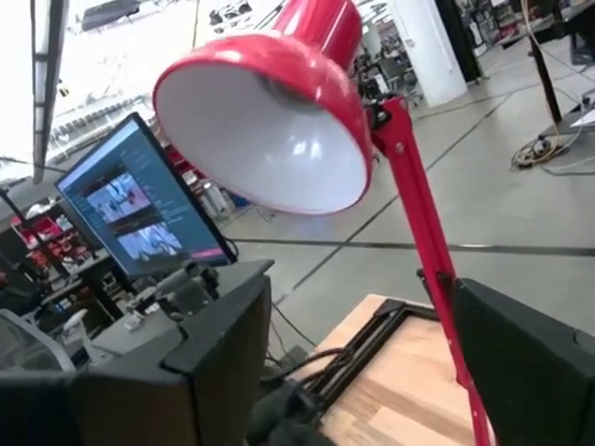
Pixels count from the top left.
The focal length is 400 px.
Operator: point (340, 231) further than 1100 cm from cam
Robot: no
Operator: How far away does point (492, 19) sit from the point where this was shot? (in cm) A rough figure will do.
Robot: 604 cm
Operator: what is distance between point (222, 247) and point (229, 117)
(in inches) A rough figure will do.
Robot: 33 in
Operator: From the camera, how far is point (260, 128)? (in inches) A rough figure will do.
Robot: 10 in
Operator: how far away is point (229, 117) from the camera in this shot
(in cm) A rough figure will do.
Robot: 24 cm
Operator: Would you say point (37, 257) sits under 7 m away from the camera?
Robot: yes
